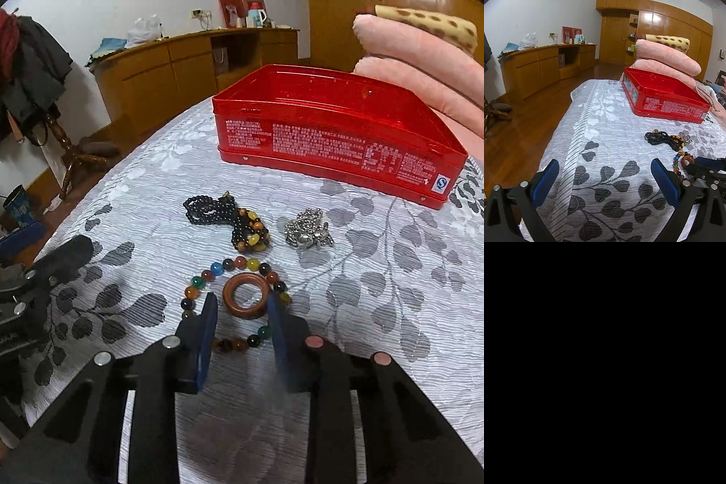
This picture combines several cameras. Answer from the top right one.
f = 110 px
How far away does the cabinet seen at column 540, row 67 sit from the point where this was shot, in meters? about 1.207 m
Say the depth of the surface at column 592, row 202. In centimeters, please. about 10.2 cm
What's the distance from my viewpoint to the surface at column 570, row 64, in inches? about 76.0 in
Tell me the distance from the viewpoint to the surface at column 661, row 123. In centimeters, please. about 23.8 cm
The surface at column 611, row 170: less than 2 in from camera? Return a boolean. false
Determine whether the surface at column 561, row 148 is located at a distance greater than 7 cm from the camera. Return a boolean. true
